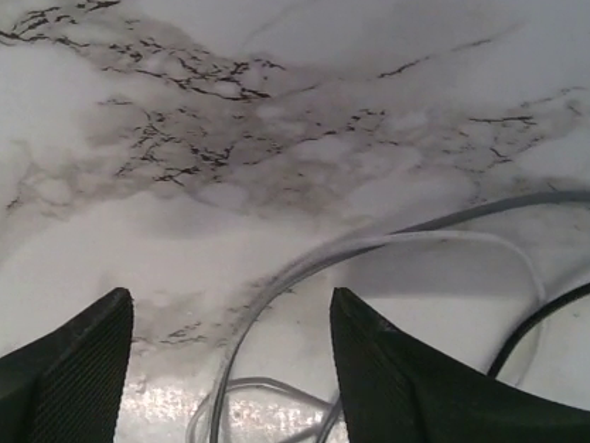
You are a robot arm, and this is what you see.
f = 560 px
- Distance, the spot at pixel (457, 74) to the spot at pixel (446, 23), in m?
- 0.012 m
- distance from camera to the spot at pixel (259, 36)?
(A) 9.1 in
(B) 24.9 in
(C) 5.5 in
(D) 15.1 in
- C
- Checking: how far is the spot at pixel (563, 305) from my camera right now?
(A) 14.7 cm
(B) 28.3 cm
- A
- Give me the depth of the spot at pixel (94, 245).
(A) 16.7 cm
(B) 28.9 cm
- A
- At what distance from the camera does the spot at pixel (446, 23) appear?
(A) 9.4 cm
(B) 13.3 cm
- B
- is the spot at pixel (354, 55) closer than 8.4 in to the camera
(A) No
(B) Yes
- B
